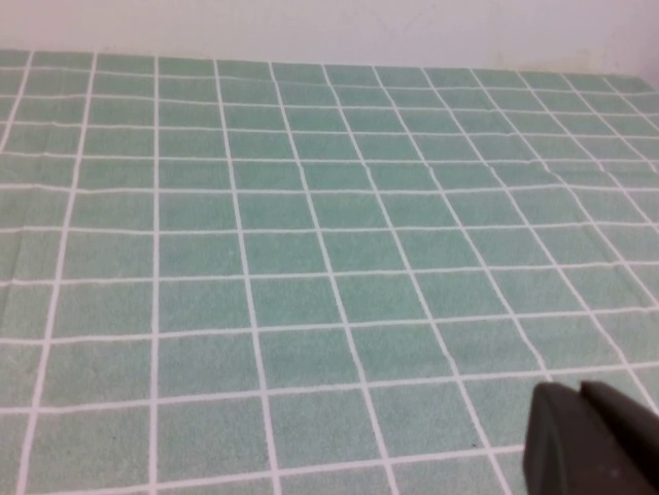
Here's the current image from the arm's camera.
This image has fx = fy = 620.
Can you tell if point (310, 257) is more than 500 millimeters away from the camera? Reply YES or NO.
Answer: NO
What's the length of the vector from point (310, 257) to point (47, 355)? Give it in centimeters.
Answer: around 14.8 centimeters
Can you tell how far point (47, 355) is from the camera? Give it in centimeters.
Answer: around 28.3 centimeters
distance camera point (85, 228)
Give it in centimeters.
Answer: around 35.2 centimeters
